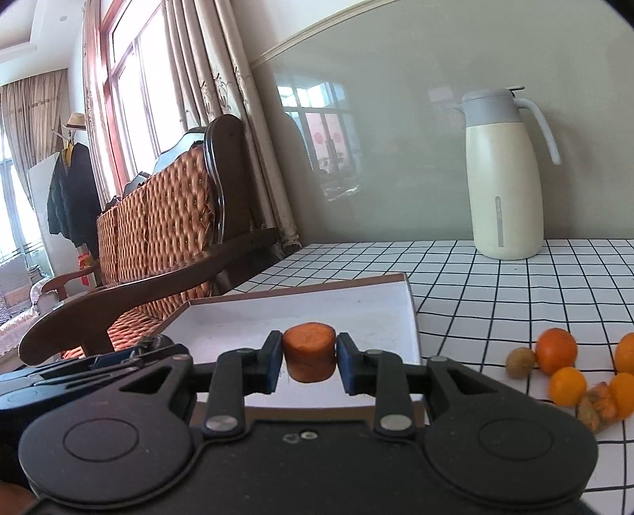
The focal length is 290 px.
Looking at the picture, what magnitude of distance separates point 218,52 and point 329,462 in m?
0.95

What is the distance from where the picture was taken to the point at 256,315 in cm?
42.0

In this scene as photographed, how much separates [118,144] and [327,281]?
6.554 ft

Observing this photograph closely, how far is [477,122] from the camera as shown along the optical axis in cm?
36.3

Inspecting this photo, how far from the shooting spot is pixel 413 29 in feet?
1.43

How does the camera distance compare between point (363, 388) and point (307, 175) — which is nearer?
point (363, 388)

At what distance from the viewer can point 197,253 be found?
0.70 m

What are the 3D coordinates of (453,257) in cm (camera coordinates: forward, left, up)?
(47.3, -24.9, 2.1)

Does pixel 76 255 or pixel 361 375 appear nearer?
pixel 361 375

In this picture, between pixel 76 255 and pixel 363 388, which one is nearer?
pixel 363 388

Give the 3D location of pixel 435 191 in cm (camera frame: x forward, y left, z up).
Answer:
(56.4, -26.1, 16.2)

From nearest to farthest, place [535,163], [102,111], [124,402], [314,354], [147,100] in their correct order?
1. [124,402]
2. [314,354]
3. [535,163]
4. [147,100]
5. [102,111]

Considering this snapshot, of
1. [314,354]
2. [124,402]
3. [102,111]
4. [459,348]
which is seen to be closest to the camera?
[124,402]

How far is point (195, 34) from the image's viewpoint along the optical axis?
0.67m

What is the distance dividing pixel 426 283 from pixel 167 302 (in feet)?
2.78

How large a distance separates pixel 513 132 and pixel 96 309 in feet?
2.42

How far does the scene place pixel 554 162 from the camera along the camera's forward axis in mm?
314

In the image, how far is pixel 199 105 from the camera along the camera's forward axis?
30.34 inches

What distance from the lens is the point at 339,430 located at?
2.19 inches

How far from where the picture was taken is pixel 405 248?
570 mm

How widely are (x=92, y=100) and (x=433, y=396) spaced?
7.906 ft

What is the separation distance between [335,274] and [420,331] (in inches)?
9.66

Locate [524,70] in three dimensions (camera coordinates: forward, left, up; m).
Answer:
(0.345, -0.397, 0.370)
